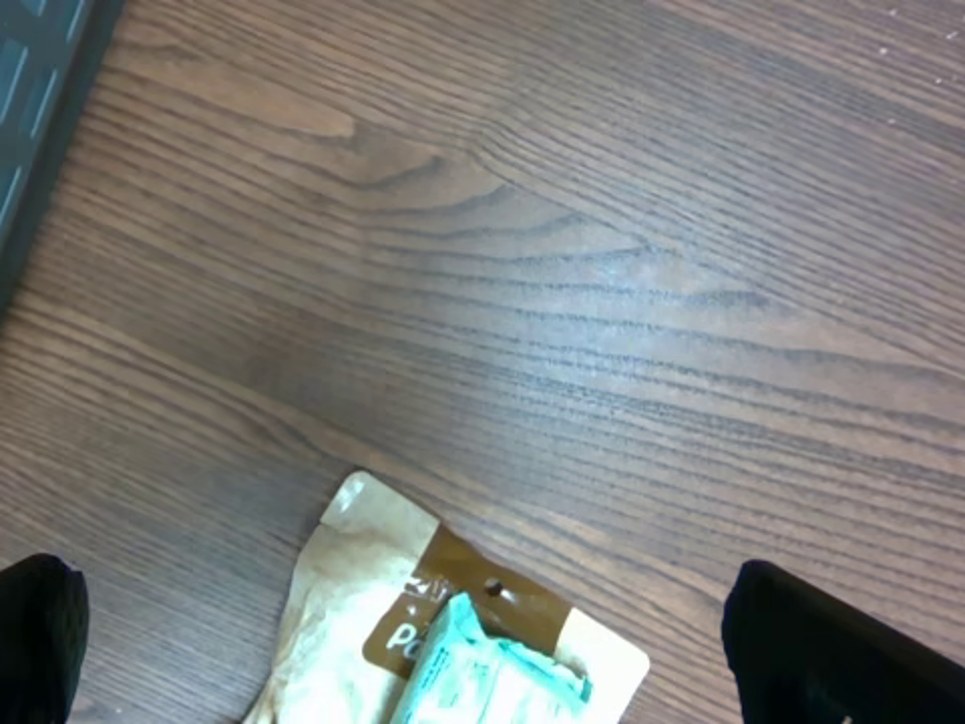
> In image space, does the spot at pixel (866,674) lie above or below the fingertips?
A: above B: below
B: below
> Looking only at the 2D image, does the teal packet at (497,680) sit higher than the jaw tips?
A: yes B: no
B: no
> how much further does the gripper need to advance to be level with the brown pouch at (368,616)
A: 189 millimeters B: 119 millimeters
B: 119 millimeters
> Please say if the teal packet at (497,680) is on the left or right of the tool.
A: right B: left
A: right
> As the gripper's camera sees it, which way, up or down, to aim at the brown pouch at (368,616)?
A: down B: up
A: down
